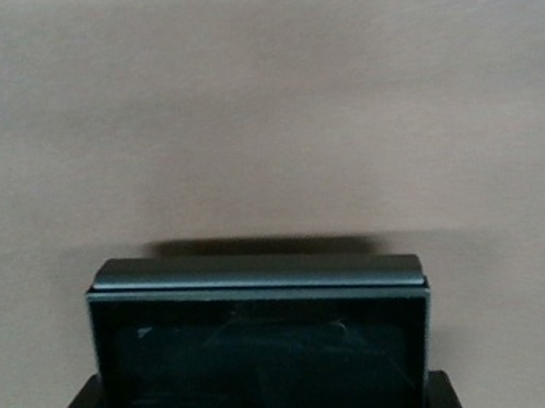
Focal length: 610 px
(1) Looking at this photo, what's the depth of the phone at pixel (257, 399)?
Options: 2.5 in | 5.4 in
Solution: 5.4 in
(2) Distance, point (493, 174) to the phone at pixel (257, 399)?
Options: 6.3 in | 3.0 in
Solution: 3.0 in
(3) What's the as-the-crow-flies distance from point (222, 255) to point (307, 30)?
Options: 1.1 in | 2.1 in
Solution: 2.1 in
(4) Let me know whether point (307, 30) is farther from the camera than 2.2 in.
Options: No | Yes
Solution: Yes
(5) Find the distance between point (222, 255) and the camera.
Options: 5.5 in | 8.3 in
Solution: 5.5 in
(6) How far off is point (493, 174) from whoever took this picture?
Options: 5.7 in | 3.0 in
Solution: 5.7 in
(7) What's the range from the camera to point (281, 172)?
Options: 10.9 in | 3.0 in | 5.7 in
Solution: 5.7 in
(8) In three-dimensional space, how far apart are point (87, 216) and point (73, 273)?
Solution: 0.6 in
